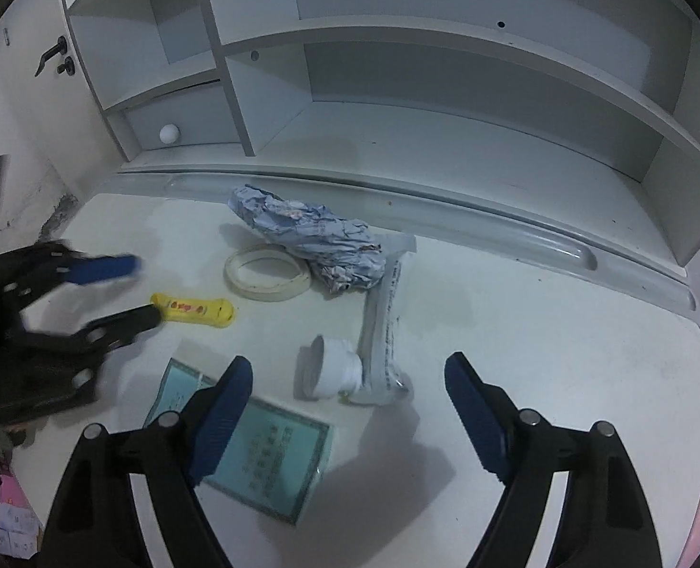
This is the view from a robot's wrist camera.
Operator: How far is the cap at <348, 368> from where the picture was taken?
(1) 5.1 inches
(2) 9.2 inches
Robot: (1) 5.1 inches
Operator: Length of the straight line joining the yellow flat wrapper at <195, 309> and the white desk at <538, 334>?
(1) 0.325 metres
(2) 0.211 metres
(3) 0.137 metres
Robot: (2) 0.211 metres
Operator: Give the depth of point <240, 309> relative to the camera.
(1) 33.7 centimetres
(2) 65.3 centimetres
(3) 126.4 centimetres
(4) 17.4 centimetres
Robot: (4) 17.4 centimetres
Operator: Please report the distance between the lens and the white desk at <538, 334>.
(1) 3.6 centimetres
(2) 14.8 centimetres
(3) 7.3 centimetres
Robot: (2) 14.8 centimetres
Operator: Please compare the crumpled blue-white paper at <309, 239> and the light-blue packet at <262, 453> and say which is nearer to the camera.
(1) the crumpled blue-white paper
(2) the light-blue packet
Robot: (2) the light-blue packet
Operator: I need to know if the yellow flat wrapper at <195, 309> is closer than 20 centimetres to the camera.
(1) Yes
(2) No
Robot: (1) Yes
